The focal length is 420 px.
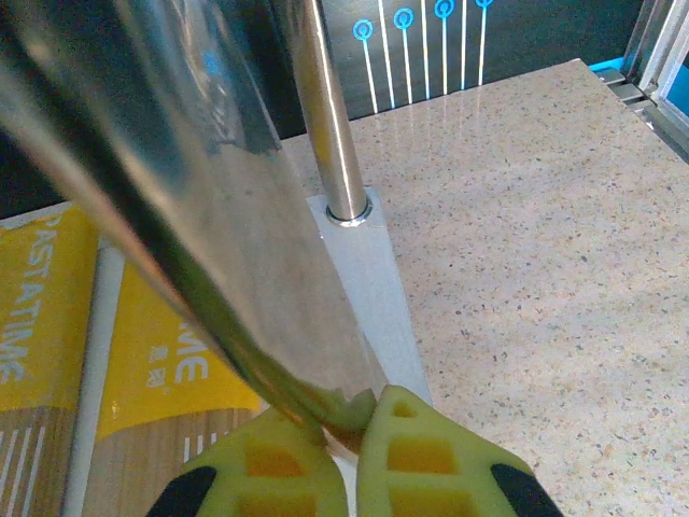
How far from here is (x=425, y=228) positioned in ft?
1.11

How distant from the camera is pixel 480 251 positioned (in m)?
0.32

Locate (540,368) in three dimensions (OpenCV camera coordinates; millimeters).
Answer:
(121, 66, 260)

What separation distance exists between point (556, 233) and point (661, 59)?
0.24 m

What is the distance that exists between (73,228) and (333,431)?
30.0cm

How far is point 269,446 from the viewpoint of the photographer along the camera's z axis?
70 mm

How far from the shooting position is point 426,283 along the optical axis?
1.018 ft

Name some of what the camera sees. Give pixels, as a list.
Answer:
- yellow pack [162, 366]

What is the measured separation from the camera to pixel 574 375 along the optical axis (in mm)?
255

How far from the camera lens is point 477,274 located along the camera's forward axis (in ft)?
1.00

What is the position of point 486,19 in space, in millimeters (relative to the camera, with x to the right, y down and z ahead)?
(127, -221, 380)

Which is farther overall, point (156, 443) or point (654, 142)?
point (654, 142)

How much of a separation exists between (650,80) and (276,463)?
0.51 m

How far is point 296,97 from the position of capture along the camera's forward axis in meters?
0.41

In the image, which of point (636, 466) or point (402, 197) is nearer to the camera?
point (636, 466)

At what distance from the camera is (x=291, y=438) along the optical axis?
0.07 metres

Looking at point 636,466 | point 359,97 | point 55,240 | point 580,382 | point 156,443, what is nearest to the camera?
point 156,443

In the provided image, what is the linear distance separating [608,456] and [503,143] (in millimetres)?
259
